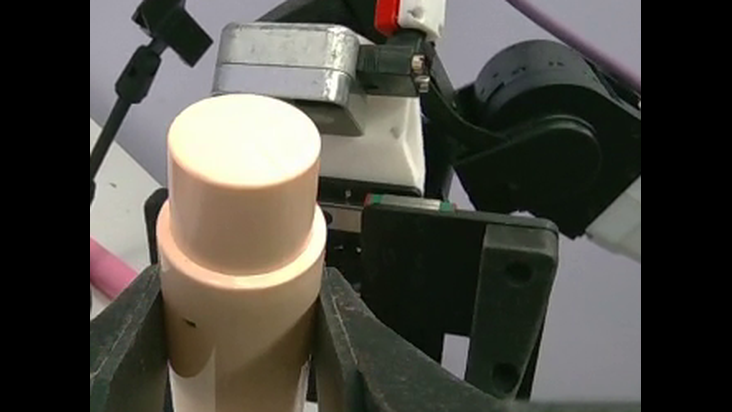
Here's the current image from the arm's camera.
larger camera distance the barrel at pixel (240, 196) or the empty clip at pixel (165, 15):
The empty clip
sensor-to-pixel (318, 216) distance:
11.9 centimeters
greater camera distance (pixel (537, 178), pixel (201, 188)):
Pixel (537, 178)
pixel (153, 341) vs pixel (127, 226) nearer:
Pixel (153, 341)
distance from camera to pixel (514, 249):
19.5 centimeters
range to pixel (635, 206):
28.3 centimeters
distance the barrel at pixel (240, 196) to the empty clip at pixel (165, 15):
36.0 centimeters
